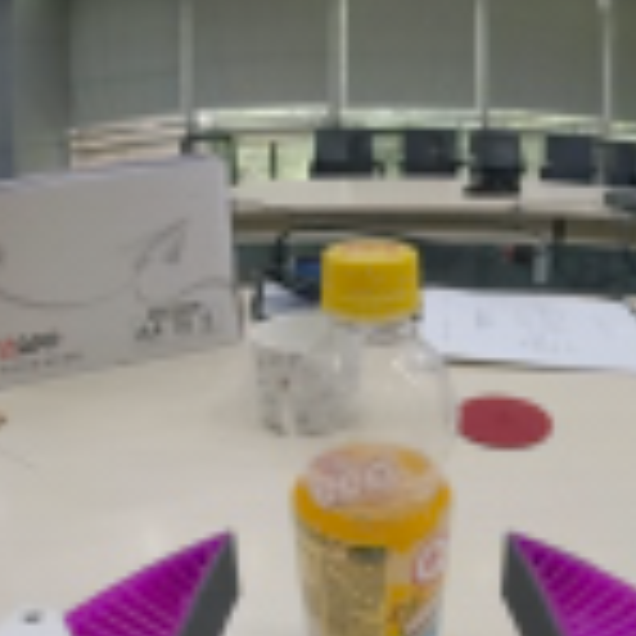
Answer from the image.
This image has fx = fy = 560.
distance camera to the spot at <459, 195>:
6.5 feet.
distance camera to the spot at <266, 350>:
1.5 feet.
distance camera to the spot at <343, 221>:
6.0 feet.
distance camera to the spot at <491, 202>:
6.1 feet.
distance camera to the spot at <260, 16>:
15.3 feet.
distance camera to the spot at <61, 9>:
14.4 feet.
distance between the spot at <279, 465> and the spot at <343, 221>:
4.8 feet.
